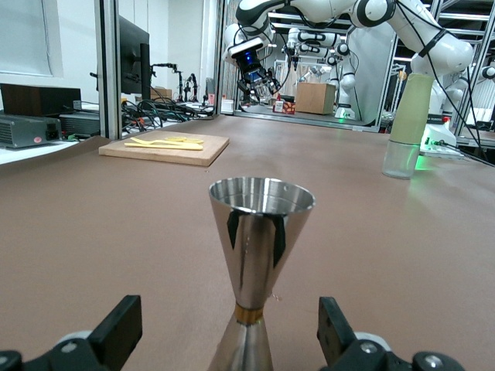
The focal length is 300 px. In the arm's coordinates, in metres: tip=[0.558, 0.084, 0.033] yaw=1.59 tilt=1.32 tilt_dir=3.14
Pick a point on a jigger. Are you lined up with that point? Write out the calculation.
Jigger: pixel (255, 231)
Spot straight below the gripper: (231, 302)
Gap right in the image ≈ 0.007 m
Gap up in the image ≈ -0.035 m, ignoring height (the point only appears above the landing spot because of the viewpoint)
Image right, in the arm's axes = (cos(yaw), sin(yaw)) = (cos(1.59), sin(1.59)) = (-0.019, 1.000)
Image up, in the arm's axes = (-sin(yaw), cos(yaw)) = (-1.000, -0.019)
Move = gap right * image right + gap up * image up = 0.007 * (-0.019, 1.000) + (-0.035) * (-1.000, -0.019) = (0.035, 0.008) m
Target = tip + move = (0.558, 0.084) + (0.035, 0.008) = (0.593, 0.092) m
Length of the move = sqrt(0.035^2 + 0.008^2) = 0.036 m
Lined up (within 0.02 m)? 0.036 >= 0.02, so no
